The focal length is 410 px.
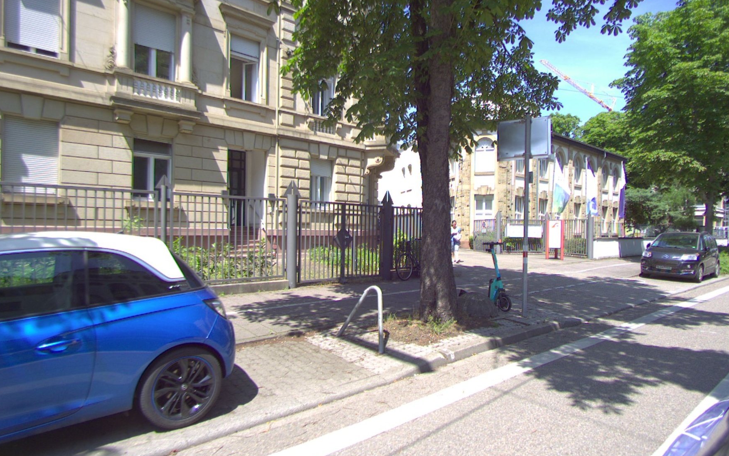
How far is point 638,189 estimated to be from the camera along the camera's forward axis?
42392 mm

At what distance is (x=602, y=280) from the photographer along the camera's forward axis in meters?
12.6

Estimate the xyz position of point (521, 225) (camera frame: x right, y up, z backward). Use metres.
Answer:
(8.31, 0.12, -21.88)

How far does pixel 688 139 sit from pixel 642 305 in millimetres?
12485

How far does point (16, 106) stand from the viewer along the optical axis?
1076 centimetres

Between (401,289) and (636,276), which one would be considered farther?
(636,276)

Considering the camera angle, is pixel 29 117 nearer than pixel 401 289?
No

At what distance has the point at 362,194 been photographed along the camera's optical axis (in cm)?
1804

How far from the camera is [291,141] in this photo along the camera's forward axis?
15703 millimetres

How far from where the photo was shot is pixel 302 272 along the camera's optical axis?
11.4 metres

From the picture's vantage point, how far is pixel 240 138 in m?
14.6

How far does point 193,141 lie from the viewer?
13.6 metres

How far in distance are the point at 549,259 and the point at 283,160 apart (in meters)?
12.1

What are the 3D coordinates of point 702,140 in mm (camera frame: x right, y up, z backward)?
(13898, 3456, -17001)

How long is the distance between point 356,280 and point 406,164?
29140mm

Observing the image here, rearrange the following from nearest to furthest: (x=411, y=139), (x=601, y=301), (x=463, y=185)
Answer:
(x=411, y=139), (x=601, y=301), (x=463, y=185)

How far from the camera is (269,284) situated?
8843 millimetres

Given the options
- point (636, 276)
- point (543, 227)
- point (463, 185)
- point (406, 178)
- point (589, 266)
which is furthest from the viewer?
point (406, 178)

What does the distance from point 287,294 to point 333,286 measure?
4.73 feet

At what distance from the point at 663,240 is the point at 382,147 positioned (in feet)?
37.4

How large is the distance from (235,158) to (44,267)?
47.4ft

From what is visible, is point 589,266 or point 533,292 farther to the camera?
point 589,266

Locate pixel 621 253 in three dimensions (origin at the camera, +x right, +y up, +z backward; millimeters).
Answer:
(13523, -1284, -21707)
